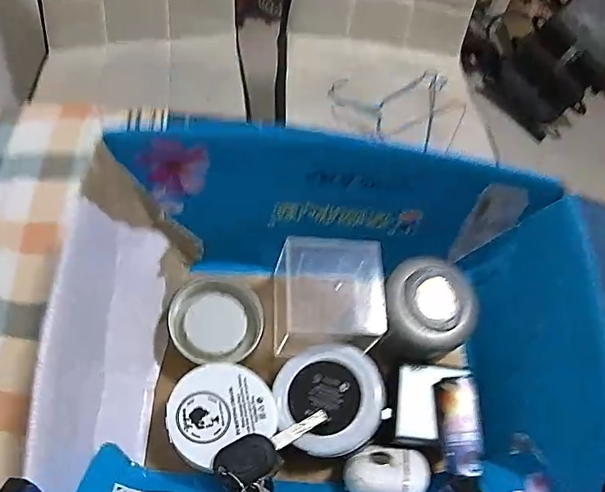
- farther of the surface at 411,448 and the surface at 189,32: the surface at 189,32
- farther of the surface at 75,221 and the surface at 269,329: the surface at 269,329
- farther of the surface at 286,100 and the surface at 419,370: the surface at 286,100
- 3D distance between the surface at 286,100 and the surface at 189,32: 287 millimetres
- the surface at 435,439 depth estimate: 318 millimetres
